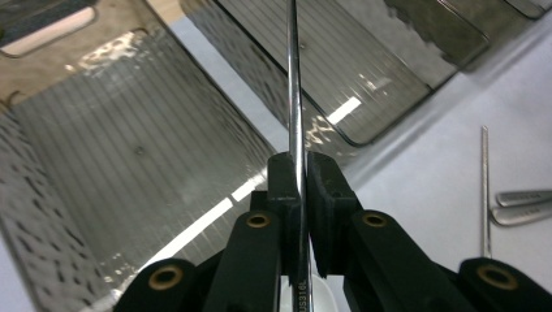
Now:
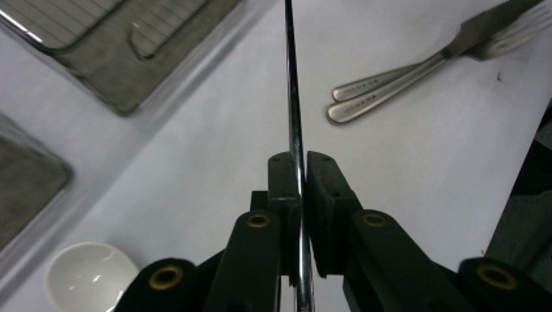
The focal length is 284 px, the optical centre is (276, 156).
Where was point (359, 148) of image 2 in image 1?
[518, 252]
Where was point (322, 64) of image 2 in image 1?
[489, 169]
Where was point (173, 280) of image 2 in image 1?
on the gripper
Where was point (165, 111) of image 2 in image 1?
[360, 179]
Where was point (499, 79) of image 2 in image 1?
out of view
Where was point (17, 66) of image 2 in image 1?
[255, 117]
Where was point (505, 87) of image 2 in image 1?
out of view
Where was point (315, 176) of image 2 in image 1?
on the gripper
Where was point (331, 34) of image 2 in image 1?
[499, 144]
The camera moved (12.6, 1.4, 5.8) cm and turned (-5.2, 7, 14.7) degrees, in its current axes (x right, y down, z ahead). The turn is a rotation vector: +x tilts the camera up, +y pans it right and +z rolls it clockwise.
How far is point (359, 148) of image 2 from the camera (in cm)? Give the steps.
Same point in image 1: (518, 252)
Lens distortion: small
Without the rotation = (518, 252) rotated by (5.2, -7, -14.7) degrees = (472, 164)
Parallax in x = 472 - 359 = 113 px
Pixels from centre = 472 - 276 = 196 px
Depth = (focal length · move right - pixels from centre · move ahead) / parallax = (284 · 12.6 - 196 · 5.8) / 113 = (3578.4 - 1136.8) / 113 = 2441.6 / 113 = 21.6 cm
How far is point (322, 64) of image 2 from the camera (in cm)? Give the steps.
Same point in image 1: (489, 169)
Lens distortion: small
Without the rotation = (489, 169) rotated by (5.2, -7, -14.7) degrees = (434, 97)
Parallax in x = 434 - 322 = 112 px
Pixels from centre = 434 - 276 = 158 px
Depth = (focal length · move right - pixels from centre · move ahead) / parallax = (284 · 12.6 - 158 · 5.8) / 112 = (3578.4 - 916.4) / 112 = 2662 / 112 = 23.8 cm
